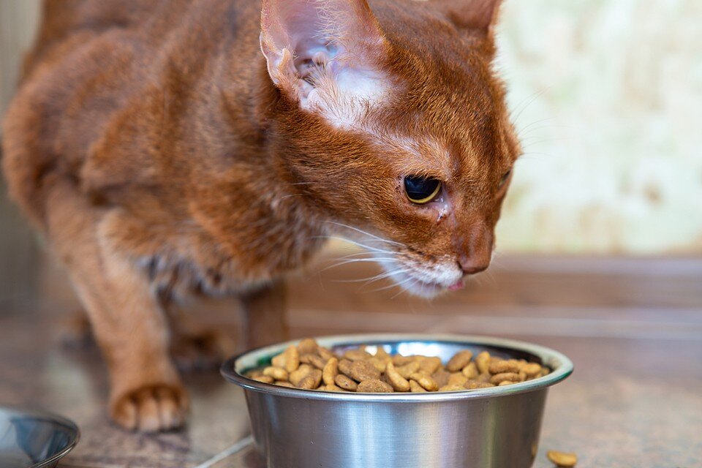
Operator: Distance, the bowl rim near (404, 398) to the surface at (336, 150)?
Robot: 12 cm.
Operator: Guess how far the bowl rim near (404, 398) is from the lens.
Robot: 43 cm.
Operator: Give the 3D distance separating the surface at (226, 117) and the surface at (319, 20).
Robot: 8 cm.
Operator: I'd like the distance from the camera to the surface at (226, 117).
Robot: 54 cm.
